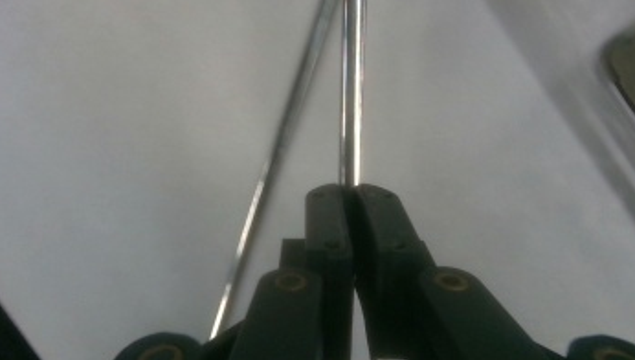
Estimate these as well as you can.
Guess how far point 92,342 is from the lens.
0.151 meters
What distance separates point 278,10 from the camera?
0.154 meters
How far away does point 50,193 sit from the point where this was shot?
0.150 meters
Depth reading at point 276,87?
0.154 meters
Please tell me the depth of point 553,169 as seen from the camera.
0.158 meters
